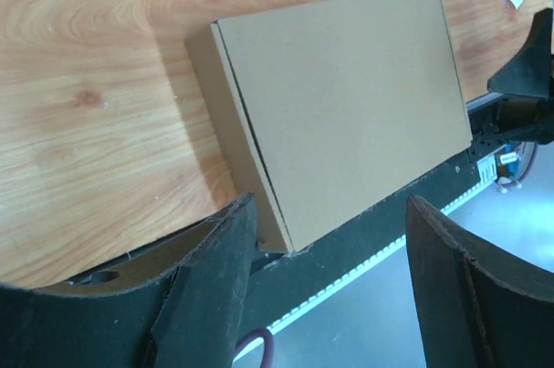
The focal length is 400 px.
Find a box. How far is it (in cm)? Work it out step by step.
Location: (328, 76)
Edges: (309, 4), (357, 213)
Size in the image = √((357 - 309)² + (213 - 4)²) = 214 px
Actual size ≈ 17.9 cm
Depth = focal length · actual size / size in the image = 400 · 17.9 / 214 = 33.5 cm
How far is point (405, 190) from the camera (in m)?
0.47
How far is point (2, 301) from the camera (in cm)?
3.8
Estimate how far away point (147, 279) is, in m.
0.07
